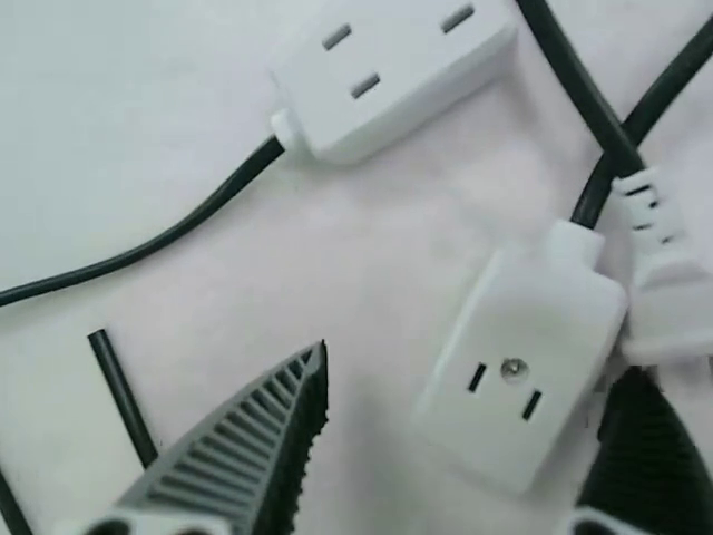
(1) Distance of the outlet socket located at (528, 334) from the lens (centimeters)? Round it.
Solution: about 10 cm
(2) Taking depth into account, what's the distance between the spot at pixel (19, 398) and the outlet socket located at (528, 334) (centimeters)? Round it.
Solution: about 16 cm
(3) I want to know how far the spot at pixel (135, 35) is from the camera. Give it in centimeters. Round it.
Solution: about 14 cm
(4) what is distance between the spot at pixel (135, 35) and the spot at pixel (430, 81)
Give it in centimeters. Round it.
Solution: about 9 cm
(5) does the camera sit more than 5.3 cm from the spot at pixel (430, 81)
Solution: yes
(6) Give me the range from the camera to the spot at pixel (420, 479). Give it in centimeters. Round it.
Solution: about 13 cm
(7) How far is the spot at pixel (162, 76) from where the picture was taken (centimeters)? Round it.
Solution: about 14 cm
